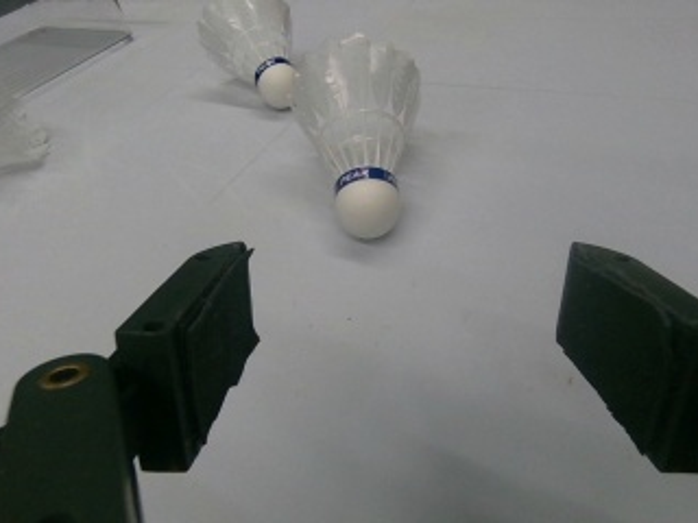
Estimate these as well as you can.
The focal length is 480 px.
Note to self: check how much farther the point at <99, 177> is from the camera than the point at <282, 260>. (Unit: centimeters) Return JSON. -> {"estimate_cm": 7.5}
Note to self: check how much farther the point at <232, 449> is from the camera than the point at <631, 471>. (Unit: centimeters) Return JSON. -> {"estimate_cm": 2.4}
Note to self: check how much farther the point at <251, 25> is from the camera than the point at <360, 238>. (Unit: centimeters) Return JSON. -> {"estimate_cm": 8.9}
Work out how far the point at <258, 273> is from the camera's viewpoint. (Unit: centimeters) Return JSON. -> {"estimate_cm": 19.4}
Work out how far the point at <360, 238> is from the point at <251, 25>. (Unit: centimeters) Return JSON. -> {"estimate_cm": 17.2}
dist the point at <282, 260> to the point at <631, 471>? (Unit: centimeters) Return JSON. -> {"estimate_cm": 13.8}
